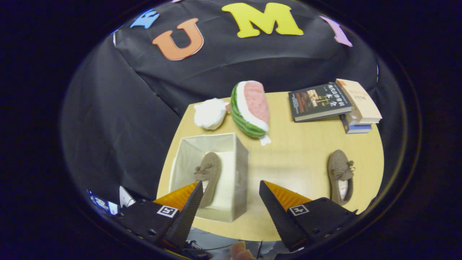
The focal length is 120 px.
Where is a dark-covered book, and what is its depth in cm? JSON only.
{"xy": [319, 101], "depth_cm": 36.0}
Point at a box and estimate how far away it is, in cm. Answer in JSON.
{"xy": [226, 208], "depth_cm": 32.3}
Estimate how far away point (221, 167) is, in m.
0.433
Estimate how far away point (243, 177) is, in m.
0.312
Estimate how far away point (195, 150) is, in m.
0.427
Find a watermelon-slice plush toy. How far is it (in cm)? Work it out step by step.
Location: (249, 102)
Edge pixels: (231, 114), (269, 112)
Apparent span = √((269 − 231)² + (114 − 112)²) = 38 px
True span ≈ 13.9 cm
Depth = focal length × true span ÷ apparent span = 120 × 13.9 ÷ 38 = 43.9 cm
